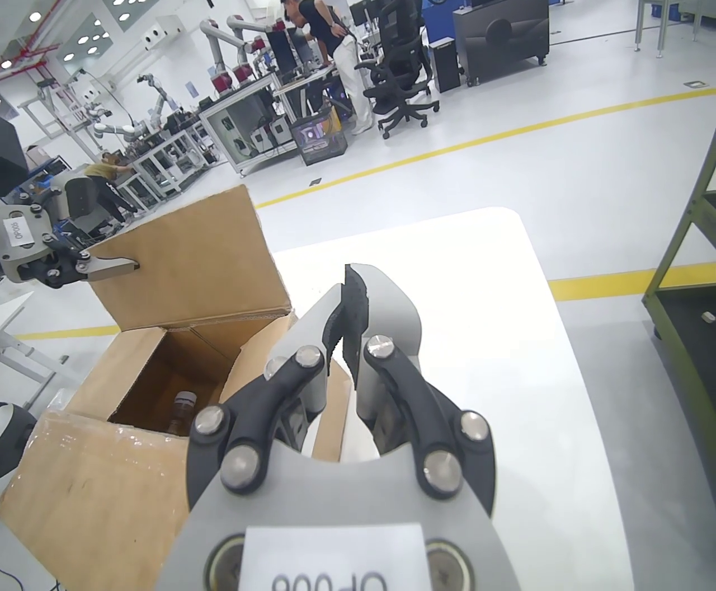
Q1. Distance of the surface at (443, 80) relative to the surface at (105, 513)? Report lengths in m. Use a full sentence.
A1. The distance separating the surface at (105, 513) and the surface at (443, 80) is roughly 3.78 m.

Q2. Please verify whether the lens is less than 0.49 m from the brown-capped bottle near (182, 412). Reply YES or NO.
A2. YES.

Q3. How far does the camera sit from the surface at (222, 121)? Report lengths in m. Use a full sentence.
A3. Measured from the camera, the surface at (222, 121) is 3.14 m away.

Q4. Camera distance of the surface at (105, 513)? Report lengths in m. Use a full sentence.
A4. From the lens, the surface at (105, 513) is about 0.18 m away.

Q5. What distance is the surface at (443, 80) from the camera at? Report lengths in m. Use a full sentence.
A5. The surface at (443, 80) has a depth from the camera of 2.82 m.

